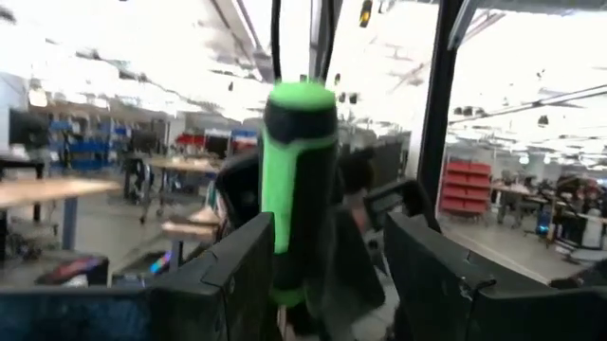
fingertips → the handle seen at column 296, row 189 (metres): 0.02
